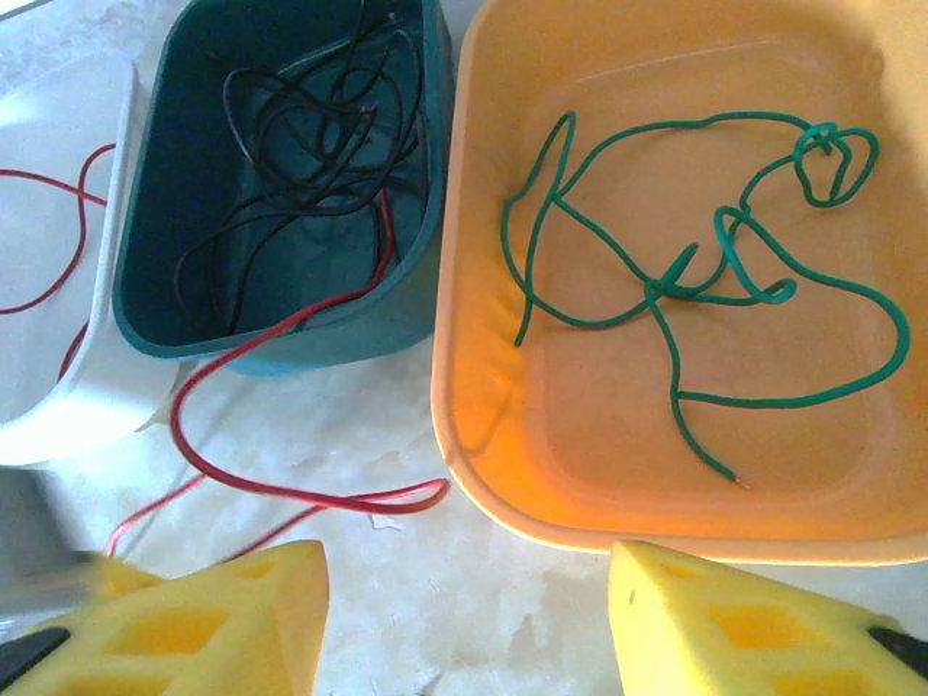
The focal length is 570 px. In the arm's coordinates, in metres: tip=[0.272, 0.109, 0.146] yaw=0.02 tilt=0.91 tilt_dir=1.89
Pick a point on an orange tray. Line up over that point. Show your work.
Orange tray: pixel (461, 261)
Where the gripper would land: (594, 583)
Gap right in the image ~ -0.028 m
Gap up in the image ~ 0.109 m
Image right, in the arm's axes = (cos(yaw), sin(yaw)) = (cos(0.02), sin(0.02)) = (1.000, 0.020)
Image up, in the arm's axes = (-sin(yaw), cos(yaw)) = (-0.020, 1.000)
Move = gap right * image right + gap up * image up = -0.028 * (1.000, 0.020) + 0.109 * (-0.020, 1.000) = (-0.030, 0.108) m
New position = tip + move = (0.272, 0.109) + (-0.030, 0.108) = (0.242, 0.217) m
Length of the move = sqrt((-0.030)**2 + 0.108**2) = 0.112 m
Lined up before moving (within 0.02 m)? 0.112 >= 0.02, so no
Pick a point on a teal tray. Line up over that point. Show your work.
Teal tray: pixel (348, 341)
Where the gripper would land: (594, 583)
Gap right in the image ~ -0.086 m
Gap up in the image ~ 0.095 m
Image right, in the arm's axes = (cos(yaw), sin(yaw)) = (cos(0.02), sin(0.02)) = (1.000, 0.020)
Image up, in the arm's axes = (-sin(yaw), cos(yaw)) = (-0.020, 1.000)
Move = gap right * image right + gap up * image up = -0.086 * (1.000, 0.020) + 0.095 * (-0.020, 1.000) = (-0.088, 0.093) m
New position = tip + move = (0.272, 0.109) + (-0.088, 0.093) = (0.184, 0.202) m
Length of the move = sqrt((-0.088)**2 + 0.093**2) = 0.128 m
Lined up before moving (within 0.02 m)? 0.128 >= 0.02, so no
